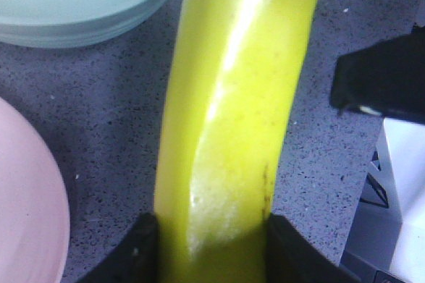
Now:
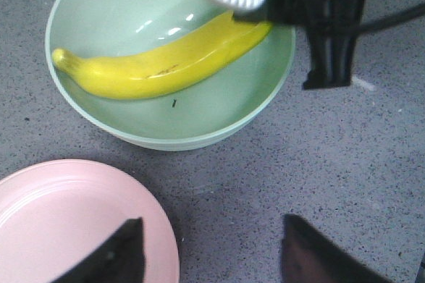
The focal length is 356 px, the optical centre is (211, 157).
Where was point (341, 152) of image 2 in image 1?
hidden
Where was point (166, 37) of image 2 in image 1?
out of view
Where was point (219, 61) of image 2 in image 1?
out of view
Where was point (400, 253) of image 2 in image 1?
[342, 177]
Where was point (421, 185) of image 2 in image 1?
hidden
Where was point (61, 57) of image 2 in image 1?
out of view
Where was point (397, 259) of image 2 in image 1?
[339, 184]
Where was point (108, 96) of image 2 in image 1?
out of view
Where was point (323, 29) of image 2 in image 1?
moved
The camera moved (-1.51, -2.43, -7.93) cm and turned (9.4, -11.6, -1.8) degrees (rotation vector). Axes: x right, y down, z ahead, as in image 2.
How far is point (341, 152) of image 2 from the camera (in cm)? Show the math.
In image 1: hidden, so can't triangulate
Estimated depth ≈ 36.4 cm
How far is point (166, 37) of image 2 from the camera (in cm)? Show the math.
In image 1: out of view, so can't triangulate
Estimated depth ≈ 37.7 cm
